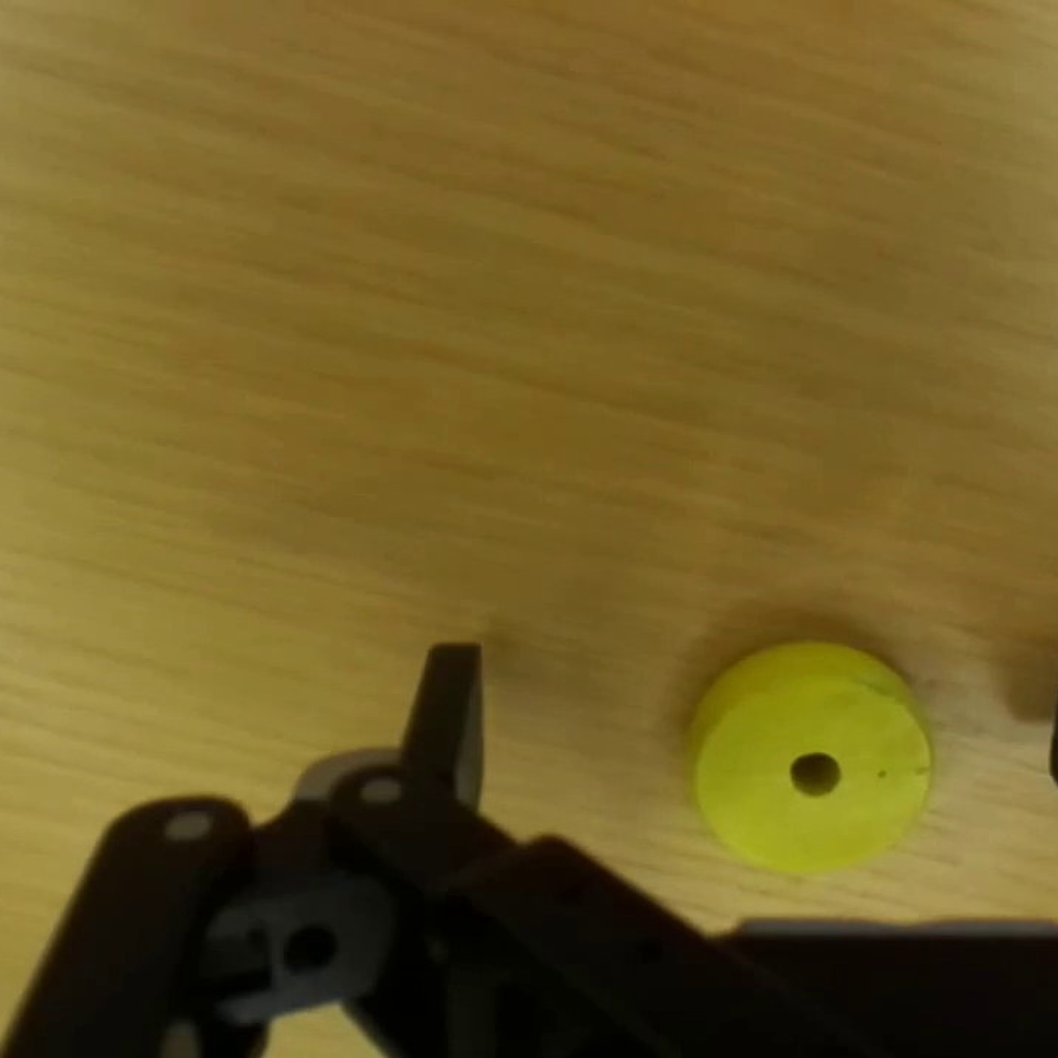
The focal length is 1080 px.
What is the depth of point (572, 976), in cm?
8.2
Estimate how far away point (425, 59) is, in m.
0.135
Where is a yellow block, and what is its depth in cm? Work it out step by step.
Location: (810, 747)
Edges: (692, 766), (929, 748)
Span in the image = sqrt((929 - 692)^2 + (766 - 748)^2) = 238 px
Real span ≈ 3.5 cm
Depth = focal length * real span / span in the image = 1080 * 3.5 / 238 = 15.9 cm
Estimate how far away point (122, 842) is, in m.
0.104
